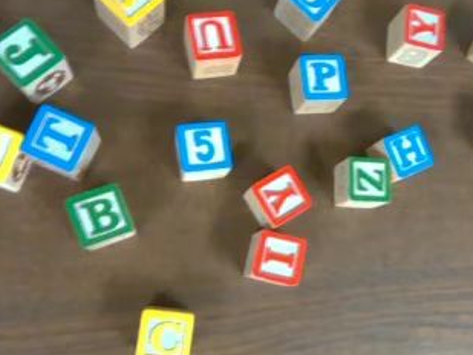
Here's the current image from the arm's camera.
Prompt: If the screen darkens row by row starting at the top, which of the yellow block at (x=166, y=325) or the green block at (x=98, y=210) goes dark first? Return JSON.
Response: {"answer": "the green block"}

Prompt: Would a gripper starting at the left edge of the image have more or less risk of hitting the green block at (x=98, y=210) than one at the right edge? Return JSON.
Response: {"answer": "more"}

